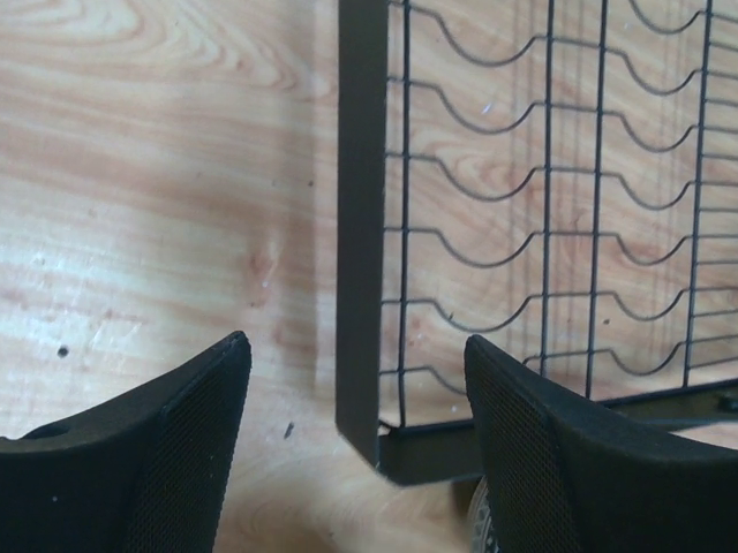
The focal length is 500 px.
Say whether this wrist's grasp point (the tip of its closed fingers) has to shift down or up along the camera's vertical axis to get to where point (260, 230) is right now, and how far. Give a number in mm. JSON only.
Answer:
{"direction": "up", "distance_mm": 42}

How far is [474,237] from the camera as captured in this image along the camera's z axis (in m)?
0.290

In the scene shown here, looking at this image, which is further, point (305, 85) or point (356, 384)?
point (305, 85)

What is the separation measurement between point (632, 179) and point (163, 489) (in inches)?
13.59

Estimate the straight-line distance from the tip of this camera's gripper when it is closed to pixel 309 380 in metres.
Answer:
0.117

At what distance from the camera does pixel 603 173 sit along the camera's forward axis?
0.325 metres

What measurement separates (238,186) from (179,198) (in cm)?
2.7

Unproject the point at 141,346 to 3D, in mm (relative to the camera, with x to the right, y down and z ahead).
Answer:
(-104, 32, 222)

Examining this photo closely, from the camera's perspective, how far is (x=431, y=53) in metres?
0.271

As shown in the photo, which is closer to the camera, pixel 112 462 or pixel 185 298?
pixel 112 462

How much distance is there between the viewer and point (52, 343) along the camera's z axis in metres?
0.208

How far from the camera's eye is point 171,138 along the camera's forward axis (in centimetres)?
22.2

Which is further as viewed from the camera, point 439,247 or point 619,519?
point 439,247

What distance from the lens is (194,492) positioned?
0.099 meters

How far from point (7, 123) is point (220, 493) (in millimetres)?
177

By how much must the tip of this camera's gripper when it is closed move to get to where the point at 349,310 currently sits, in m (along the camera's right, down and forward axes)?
(-0.005, -0.004, 0.085)

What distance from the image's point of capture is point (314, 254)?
0.252 meters

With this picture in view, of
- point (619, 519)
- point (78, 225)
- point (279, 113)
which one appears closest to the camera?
point (619, 519)

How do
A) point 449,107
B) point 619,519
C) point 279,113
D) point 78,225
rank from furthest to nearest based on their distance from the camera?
point 449,107 > point 279,113 > point 78,225 > point 619,519

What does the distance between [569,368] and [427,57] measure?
21.2 centimetres

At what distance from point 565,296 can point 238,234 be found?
0.209 meters

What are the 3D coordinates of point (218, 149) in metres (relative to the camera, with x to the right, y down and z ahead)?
(-0.070, -0.059, 0.230)

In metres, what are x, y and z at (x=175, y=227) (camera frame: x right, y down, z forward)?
(-0.088, -0.022, 0.225)

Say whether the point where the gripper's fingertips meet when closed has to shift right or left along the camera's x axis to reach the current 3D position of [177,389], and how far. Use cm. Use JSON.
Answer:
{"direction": "left", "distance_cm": 3.4}

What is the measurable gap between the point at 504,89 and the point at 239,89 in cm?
15.3

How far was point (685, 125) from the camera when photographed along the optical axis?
0.354 meters

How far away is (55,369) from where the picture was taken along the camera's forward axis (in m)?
0.209
